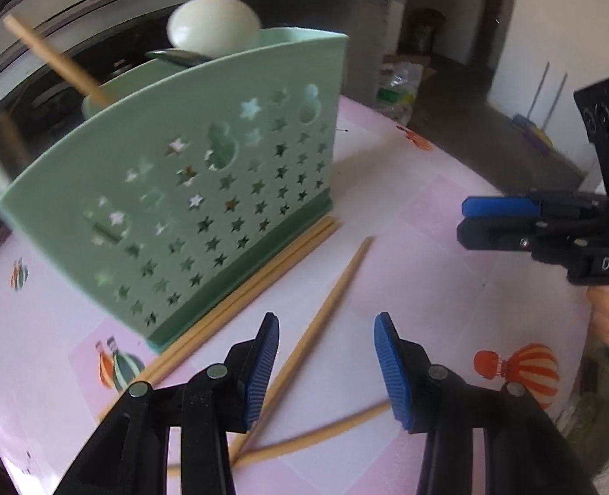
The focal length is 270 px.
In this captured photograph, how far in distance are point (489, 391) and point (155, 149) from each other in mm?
147

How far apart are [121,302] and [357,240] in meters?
0.168

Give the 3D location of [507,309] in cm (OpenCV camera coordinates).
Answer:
(16.1, 4.8, 16.7)

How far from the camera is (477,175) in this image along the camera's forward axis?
10.61 inches

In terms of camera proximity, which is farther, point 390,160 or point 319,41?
point 390,160

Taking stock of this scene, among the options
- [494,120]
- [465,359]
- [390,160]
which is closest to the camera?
[465,359]

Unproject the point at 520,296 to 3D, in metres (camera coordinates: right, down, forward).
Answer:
(0.182, 0.041, 0.172)

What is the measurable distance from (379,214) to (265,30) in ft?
0.577

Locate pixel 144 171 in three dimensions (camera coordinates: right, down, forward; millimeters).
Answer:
(-64, -30, 92)

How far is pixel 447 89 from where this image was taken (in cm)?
199.2

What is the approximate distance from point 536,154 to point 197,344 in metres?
2.312

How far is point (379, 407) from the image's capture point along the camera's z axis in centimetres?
13.5

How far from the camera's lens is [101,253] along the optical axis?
0.294ft

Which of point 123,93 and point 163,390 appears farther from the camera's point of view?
point 123,93

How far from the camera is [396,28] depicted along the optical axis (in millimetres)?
1065

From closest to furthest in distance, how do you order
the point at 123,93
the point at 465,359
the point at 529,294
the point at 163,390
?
the point at 163,390, the point at 123,93, the point at 465,359, the point at 529,294

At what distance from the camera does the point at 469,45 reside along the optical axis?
8.966ft

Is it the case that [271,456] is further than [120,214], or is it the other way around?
[271,456]

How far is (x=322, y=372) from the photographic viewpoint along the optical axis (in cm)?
15.0

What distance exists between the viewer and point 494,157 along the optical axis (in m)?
1.266

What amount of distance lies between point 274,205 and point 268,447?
0.147 meters

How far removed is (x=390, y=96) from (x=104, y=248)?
2.727 ft

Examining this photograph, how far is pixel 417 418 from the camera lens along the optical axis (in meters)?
0.061
